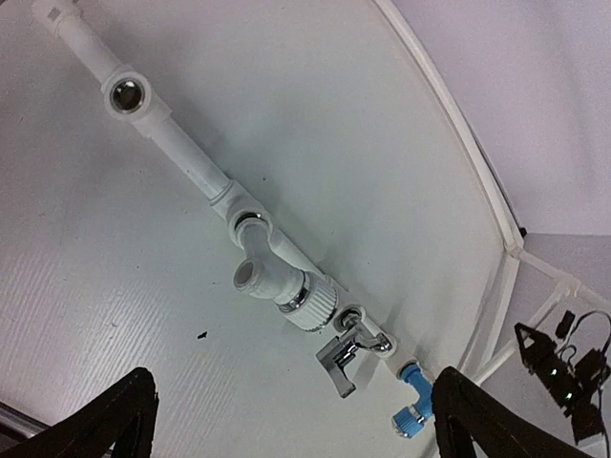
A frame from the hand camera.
### Scanning the image right to left, which of the empty socket at (124, 95) or the white faucet at (277, 277) would the arm reach last?
the empty socket

### After rotating the frame by 180°, which direction from the blue faucet at (422, 388), left or right, would you look to find the empty socket at (124, 95)?
right

### For 'the gripper does not have the blue faucet at (422, 388) on its ___ side' to be accurate in the camera view, which word goes in the blank, left or right?
left

### Which would a lidar pulse from the camera bounce back from later: the blue faucet at (422, 388) or the empty socket at (124, 95)?
the blue faucet

### To focus on the blue faucet at (422, 388) instead of the empty socket at (124, 95), should a photographer set the lens farther or nearer?
farther

### Flicking between left and right images of a stereo camera here, which would appear to jump more: the chrome faucet at (346, 355) or the white faucet at (277, 277)?
the white faucet

